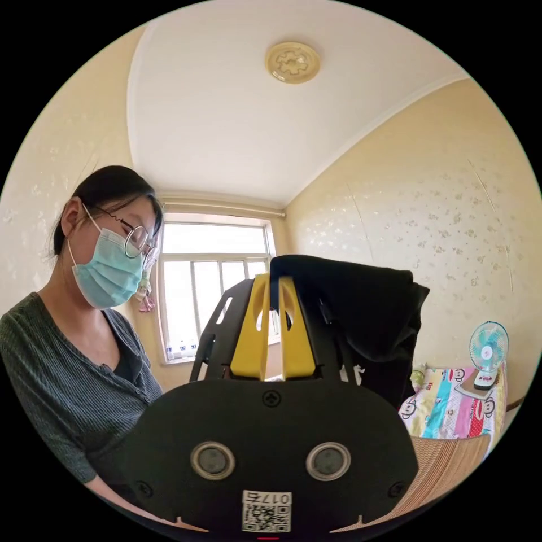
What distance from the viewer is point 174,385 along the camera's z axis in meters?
1.613

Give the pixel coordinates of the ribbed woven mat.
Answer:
(446, 457)

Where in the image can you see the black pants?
(361, 316)
